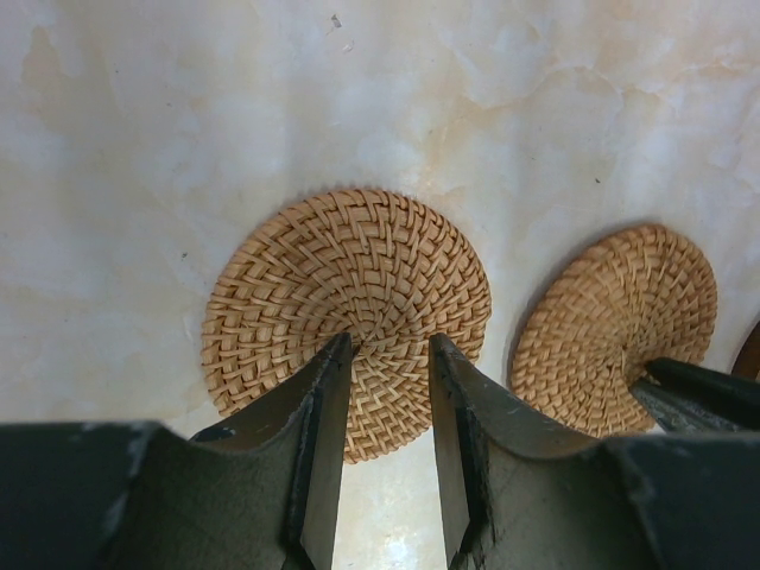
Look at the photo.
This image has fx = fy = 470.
**In a straight line, how far is the woven coaster at (x=368, y=264) from the fingertips (meters)?**
The gap from the gripper tips to the woven coaster at (x=368, y=264) is around 0.027 m.

